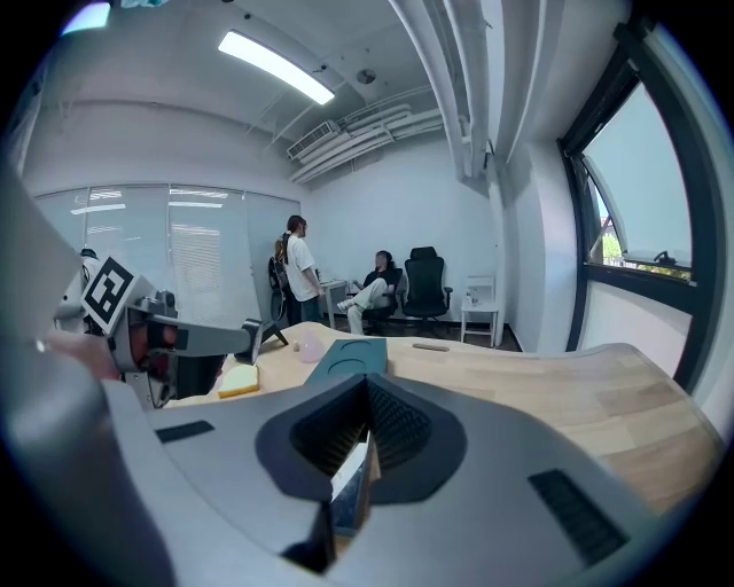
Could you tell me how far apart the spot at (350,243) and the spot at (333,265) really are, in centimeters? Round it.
Roughly 54 cm in a straight line.
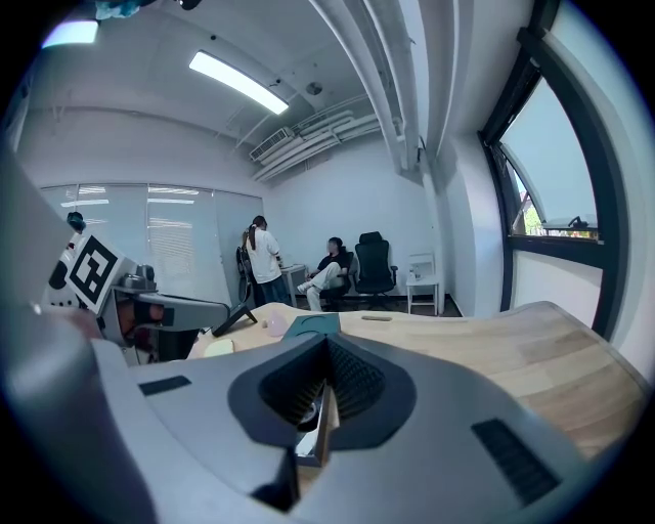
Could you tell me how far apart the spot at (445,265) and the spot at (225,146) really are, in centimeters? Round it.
Roughly 439 cm in a straight line.
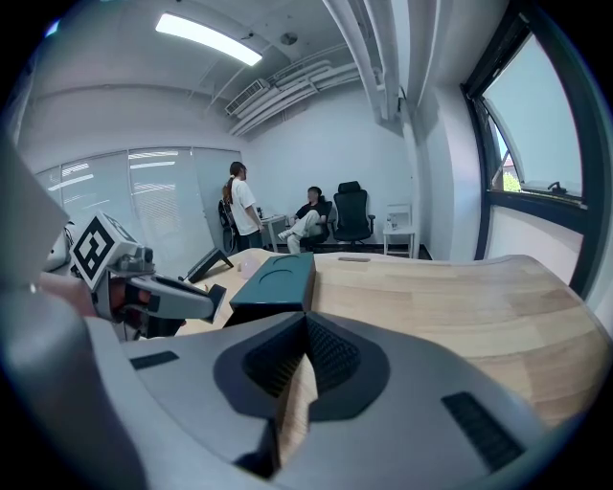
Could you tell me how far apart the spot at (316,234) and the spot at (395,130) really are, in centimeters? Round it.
Roughly 197 cm in a straight line.
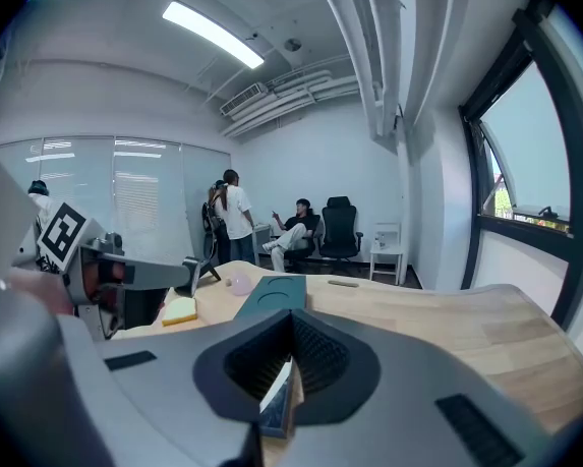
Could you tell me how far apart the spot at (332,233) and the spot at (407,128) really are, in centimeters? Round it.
Roughly 183 cm in a straight line.
